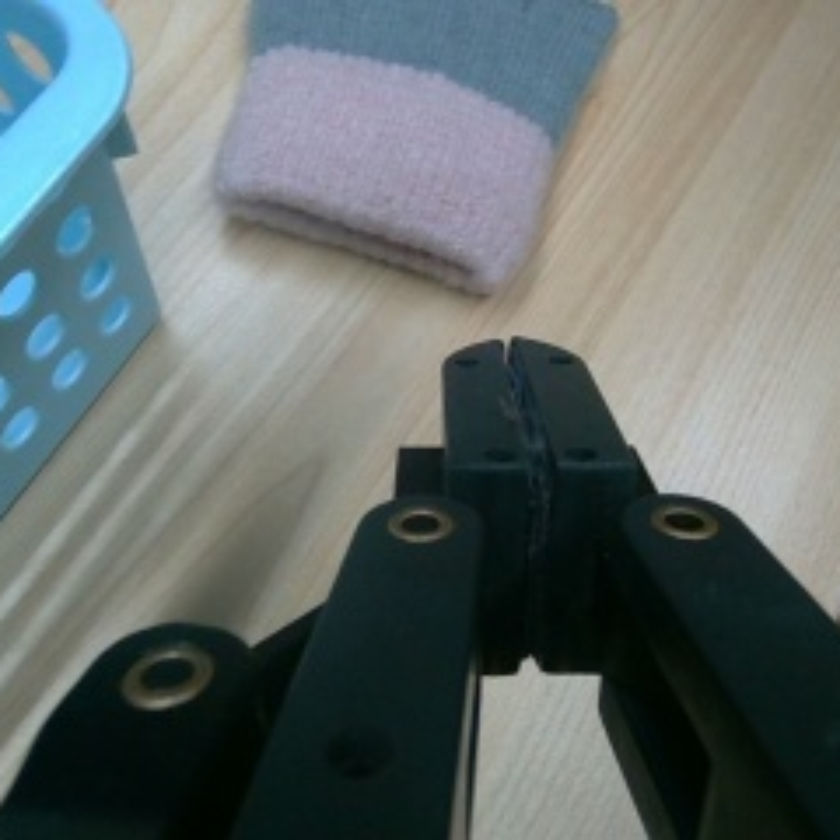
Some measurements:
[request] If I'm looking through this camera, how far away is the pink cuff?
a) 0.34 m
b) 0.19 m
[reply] b
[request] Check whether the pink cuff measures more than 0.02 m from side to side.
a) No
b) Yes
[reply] b
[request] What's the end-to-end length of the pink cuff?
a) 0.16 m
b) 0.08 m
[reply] b
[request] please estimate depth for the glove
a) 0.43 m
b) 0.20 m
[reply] b
